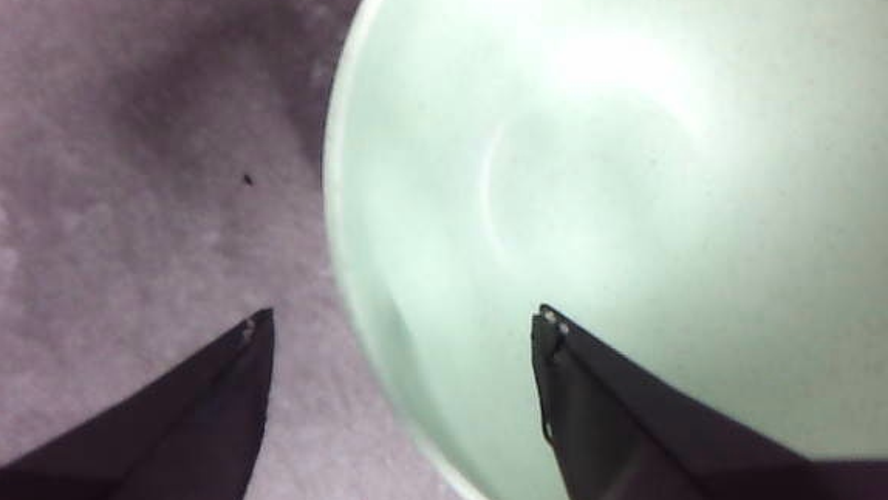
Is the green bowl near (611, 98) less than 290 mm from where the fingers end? Yes.
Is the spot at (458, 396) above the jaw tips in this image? No.
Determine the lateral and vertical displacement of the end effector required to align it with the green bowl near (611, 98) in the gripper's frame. 64 mm right, 21 mm up.
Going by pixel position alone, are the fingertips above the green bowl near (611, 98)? No.
